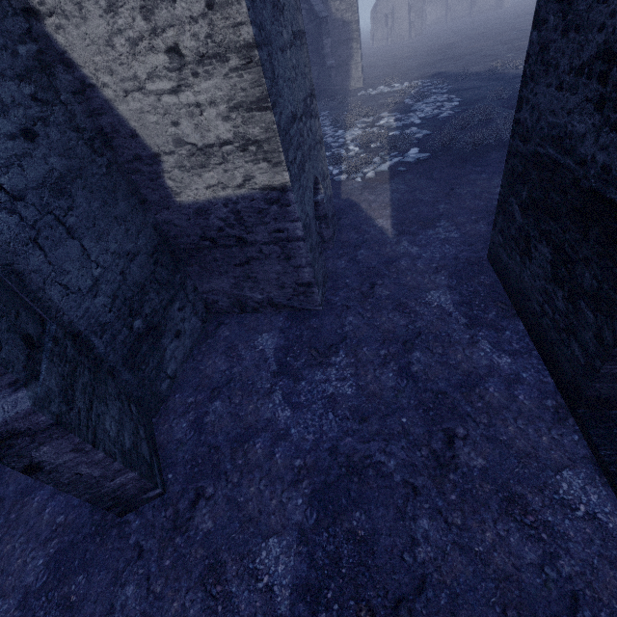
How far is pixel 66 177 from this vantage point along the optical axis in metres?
3.86

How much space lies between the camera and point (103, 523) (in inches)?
158

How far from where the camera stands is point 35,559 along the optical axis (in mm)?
3871

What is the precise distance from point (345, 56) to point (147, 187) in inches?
1076

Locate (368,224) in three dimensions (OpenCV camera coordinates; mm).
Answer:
(1636, -2290, 8375)

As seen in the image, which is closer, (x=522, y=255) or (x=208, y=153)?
(x=208, y=153)

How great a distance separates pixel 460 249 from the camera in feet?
22.0

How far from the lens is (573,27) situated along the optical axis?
3178mm

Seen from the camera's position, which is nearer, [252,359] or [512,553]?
[512,553]

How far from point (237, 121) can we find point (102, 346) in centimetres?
354

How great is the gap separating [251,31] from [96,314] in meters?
3.94

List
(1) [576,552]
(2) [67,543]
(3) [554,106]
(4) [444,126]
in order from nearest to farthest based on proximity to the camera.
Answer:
(1) [576,552] < (3) [554,106] < (2) [67,543] < (4) [444,126]

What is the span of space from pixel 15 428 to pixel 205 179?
3.74 m

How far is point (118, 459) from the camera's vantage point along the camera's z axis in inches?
136

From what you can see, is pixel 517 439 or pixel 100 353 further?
pixel 100 353

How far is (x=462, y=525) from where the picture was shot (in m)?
3.23

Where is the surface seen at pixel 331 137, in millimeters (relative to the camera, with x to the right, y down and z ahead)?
(1167, -8814, 15891)

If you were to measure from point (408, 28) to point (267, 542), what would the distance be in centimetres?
7159

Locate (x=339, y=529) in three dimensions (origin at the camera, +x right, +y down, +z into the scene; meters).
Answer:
(0.35, 2.46, 3.43)

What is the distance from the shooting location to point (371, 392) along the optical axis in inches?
181

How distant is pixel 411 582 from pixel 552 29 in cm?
616

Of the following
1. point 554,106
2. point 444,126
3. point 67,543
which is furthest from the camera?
point 444,126

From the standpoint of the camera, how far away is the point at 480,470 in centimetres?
356
